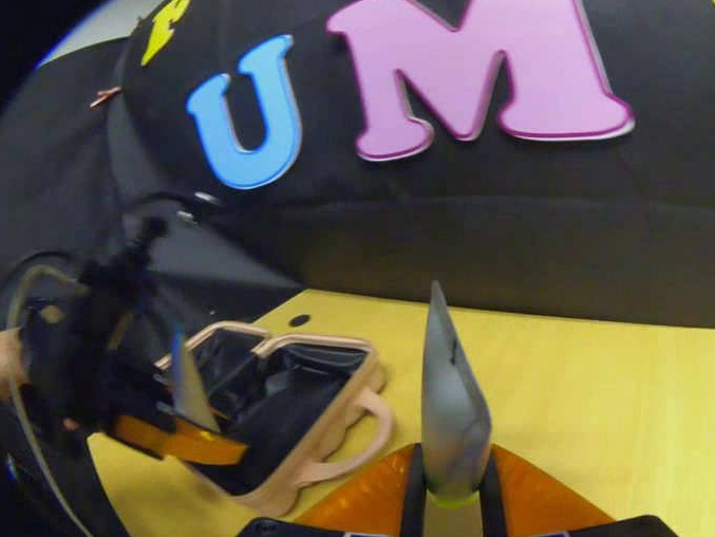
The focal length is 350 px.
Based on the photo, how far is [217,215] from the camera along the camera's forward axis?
31.95 inches

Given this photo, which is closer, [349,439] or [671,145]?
[671,145]

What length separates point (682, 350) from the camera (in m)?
0.292

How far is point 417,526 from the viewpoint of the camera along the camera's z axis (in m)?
0.067

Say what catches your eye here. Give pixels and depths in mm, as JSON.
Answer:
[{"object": "pale wooden table", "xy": [638, 414], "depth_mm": 248}, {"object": "black cloth wall", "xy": [616, 236], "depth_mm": 338}]

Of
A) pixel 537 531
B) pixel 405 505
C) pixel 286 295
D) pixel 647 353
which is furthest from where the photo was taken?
pixel 286 295

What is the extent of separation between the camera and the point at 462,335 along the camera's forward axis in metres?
0.528

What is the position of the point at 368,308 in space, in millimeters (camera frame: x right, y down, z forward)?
(22, 97, 730)

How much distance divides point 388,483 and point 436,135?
0.435 m

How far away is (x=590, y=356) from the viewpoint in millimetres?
371

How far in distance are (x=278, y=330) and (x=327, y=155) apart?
0.462 meters

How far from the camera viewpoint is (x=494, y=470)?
0.096 m

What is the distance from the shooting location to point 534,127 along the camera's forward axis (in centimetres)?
32.8

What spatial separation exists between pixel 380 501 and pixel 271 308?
0.871 metres

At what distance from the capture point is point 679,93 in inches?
7.60

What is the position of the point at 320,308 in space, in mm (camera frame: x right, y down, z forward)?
(-91, 105, 807)

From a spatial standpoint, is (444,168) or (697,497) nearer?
(697,497)

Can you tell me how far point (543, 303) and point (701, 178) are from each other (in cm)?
33.8
